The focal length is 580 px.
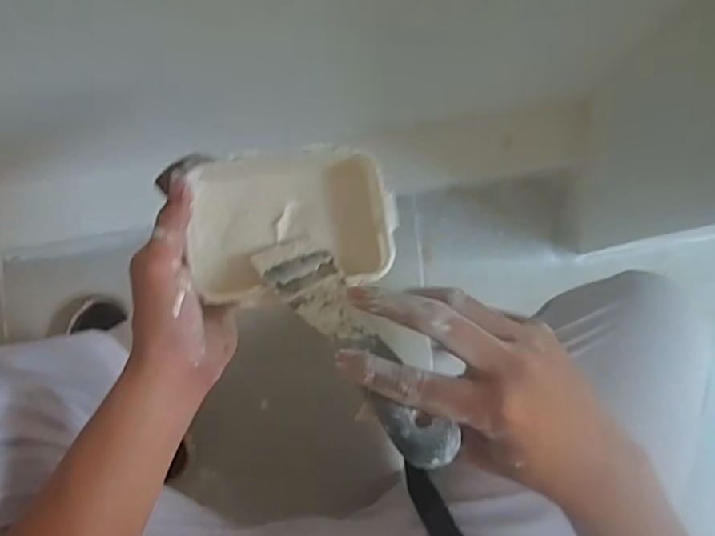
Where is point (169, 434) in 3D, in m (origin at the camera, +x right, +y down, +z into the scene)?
(-0.122, 0.108, 0.379)

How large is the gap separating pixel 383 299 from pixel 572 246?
2.078 ft

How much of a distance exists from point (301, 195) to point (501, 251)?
0.508 metres

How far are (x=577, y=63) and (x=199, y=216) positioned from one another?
614mm

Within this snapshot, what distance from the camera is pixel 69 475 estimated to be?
1.166 feet

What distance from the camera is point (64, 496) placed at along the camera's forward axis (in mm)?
353

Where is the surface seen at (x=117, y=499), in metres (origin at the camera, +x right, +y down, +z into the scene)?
(-0.150, 0.144, 0.362)

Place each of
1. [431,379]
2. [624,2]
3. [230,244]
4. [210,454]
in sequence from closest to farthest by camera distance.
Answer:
[431,379] < [230,244] < [624,2] < [210,454]

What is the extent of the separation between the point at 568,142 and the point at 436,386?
64.6 cm

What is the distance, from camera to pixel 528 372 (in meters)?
0.296

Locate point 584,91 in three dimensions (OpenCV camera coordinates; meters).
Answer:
(0.315, -0.244, 0.813)

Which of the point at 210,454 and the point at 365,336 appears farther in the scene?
the point at 210,454

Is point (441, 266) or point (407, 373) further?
point (441, 266)

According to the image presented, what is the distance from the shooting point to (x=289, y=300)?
0.377m

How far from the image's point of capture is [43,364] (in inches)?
23.07

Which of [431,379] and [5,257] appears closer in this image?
[431,379]

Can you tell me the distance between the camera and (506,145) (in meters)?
0.839

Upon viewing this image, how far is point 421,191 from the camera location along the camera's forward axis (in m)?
0.850

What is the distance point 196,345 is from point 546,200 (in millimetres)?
629

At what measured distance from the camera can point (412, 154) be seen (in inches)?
33.44

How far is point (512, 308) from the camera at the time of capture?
87.7cm

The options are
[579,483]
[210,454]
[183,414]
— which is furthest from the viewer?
[210,454]

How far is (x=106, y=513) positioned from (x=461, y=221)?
63.3cm
